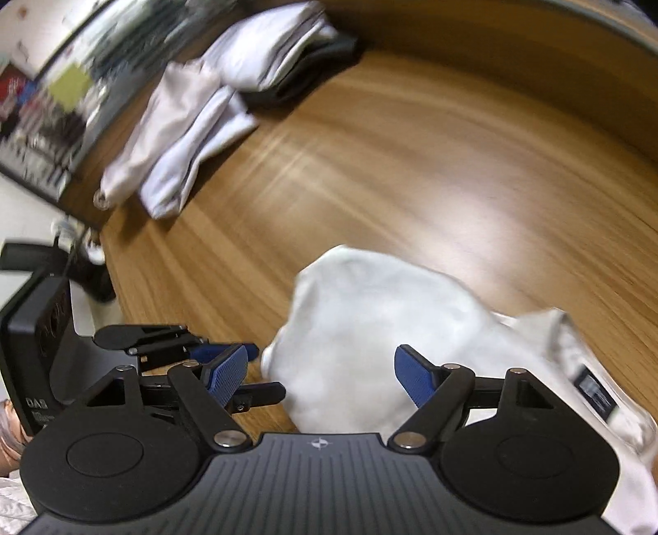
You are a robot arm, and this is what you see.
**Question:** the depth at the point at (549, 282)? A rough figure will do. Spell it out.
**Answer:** Eight inches

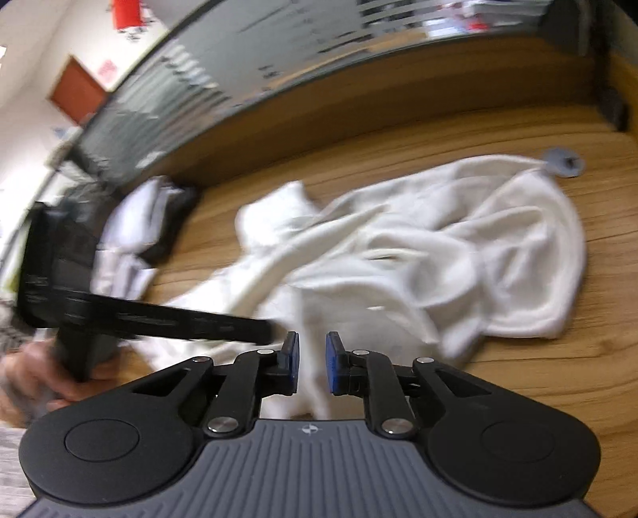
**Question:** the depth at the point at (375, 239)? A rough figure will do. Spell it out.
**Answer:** Twelve inches

